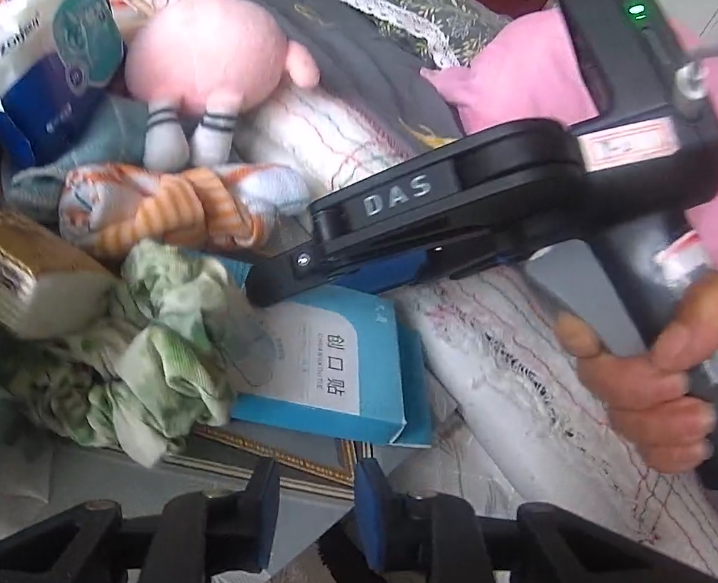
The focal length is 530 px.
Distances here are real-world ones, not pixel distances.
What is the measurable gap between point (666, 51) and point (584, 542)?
15.5 centimetres

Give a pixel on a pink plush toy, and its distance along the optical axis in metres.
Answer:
(205, 66), 0.280 metres

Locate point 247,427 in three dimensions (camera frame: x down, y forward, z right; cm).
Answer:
(5.5, 21.1, -4.5)

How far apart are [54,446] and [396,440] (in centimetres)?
14.1

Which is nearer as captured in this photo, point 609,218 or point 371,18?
point 609,218

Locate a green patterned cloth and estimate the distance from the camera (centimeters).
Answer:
[155, 352], 16.2 centimeters

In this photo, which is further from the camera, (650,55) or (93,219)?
(93,219)

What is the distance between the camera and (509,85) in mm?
458

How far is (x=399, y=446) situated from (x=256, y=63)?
0.730ft

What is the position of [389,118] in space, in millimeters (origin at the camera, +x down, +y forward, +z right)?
(-123, 365, 23)

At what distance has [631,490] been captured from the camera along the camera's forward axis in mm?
243

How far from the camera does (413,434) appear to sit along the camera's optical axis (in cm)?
23.4

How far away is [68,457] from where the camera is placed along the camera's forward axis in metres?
0.164

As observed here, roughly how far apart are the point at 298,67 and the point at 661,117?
0.219 m

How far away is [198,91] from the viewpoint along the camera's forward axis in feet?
0.935

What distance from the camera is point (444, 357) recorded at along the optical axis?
0.270 meters

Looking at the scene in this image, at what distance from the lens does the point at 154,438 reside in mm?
161

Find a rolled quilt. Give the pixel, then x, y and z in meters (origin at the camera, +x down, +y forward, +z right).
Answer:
(355, 145), at (-0.088, 0.312, -0.001)

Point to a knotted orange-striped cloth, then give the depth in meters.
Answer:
(169, 209), 0.218 meters

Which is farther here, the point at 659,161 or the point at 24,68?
the point at 24,68

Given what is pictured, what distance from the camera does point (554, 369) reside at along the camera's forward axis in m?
0.273

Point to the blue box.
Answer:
(333, 373)
